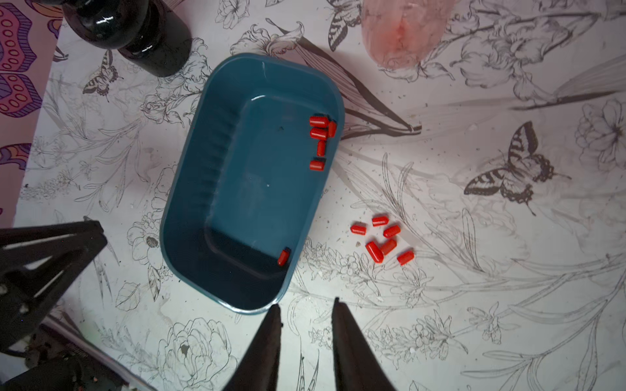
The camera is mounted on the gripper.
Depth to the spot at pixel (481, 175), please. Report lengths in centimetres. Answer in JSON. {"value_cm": 23.5}
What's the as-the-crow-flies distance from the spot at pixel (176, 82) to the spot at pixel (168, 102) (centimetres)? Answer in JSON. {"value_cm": 3.2}
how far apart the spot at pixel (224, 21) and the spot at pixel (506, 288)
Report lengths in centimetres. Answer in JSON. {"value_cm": 47.0}
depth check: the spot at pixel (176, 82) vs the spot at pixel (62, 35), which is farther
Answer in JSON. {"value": "spot at pixel (62, 35)"}
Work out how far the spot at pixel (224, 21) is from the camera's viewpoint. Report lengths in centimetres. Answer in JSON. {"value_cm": 32.4}
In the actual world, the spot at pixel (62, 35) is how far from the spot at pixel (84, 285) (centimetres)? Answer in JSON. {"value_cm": 42.8}
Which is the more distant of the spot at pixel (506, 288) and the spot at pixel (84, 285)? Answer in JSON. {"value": "spot at pixel (84, 285)"}
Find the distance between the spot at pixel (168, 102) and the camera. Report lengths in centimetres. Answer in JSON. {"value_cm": 34.3}
